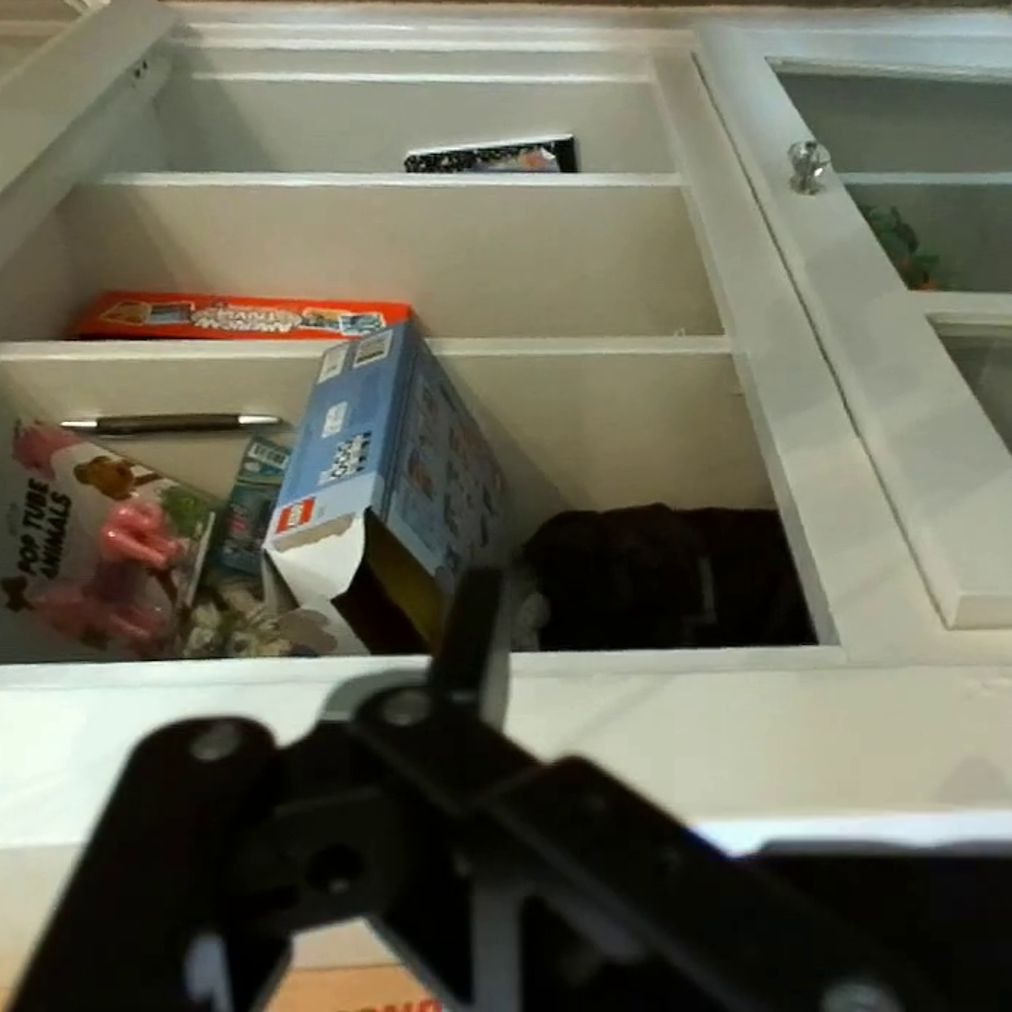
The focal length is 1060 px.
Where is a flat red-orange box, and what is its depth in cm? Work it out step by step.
Position in the image: (235, 318)
Opposite edges: (80, 315), (411, 317)
Size in the image = √((411 − 80)² + (317 − 315)²) = 331 px
Physical size ≈ 27.3 cm
Distance = focal length × physical size / size in the image = 1060 × 27.3 / 331 = 87.4 cm
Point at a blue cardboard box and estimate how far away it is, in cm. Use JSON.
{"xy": [393, 463], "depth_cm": 54.3}
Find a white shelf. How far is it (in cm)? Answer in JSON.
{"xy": [611, 419], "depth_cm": 70.4}
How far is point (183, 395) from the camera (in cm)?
67.2
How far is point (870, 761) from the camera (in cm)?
35.0
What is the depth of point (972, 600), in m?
0.43
